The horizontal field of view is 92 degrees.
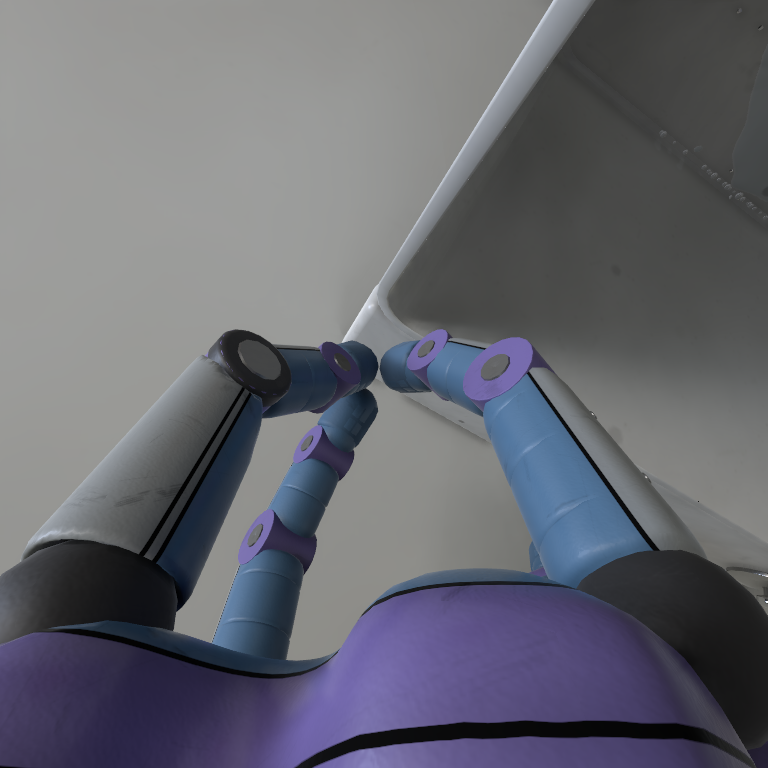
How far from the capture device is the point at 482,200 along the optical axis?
28.0 cm

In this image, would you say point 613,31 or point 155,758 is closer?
point 155,758

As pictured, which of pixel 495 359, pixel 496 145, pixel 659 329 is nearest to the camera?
pixel 495 359

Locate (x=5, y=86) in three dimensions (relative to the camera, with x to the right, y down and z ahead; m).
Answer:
(-0.323, -0.254, 0.314)

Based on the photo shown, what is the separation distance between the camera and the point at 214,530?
6.4 centimetres

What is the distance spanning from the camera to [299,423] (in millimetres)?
326

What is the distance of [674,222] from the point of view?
0.341 metres

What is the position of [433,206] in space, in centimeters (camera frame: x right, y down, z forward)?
(2.0, -7.2, 15.0)

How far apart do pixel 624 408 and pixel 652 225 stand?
177mm

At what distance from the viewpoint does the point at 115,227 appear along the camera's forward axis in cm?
31.5

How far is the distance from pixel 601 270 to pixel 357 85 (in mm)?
359

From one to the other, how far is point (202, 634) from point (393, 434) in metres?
0.212

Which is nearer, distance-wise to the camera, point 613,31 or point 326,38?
point 613,31

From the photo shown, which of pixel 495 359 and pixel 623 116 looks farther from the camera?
pixel 623 116

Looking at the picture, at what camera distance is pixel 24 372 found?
27.3 centimetres

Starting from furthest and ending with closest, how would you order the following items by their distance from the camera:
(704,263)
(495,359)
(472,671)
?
(704,263)
(495,359)
(472,671)

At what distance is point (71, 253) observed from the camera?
300 mm

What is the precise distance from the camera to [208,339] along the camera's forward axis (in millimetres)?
318

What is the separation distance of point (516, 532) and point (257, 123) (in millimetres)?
494

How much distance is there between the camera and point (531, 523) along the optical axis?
0.219 feet

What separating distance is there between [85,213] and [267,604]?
0.359 m

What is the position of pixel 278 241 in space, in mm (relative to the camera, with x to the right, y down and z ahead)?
(-103, -139, 359)

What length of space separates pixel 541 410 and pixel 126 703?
76mm
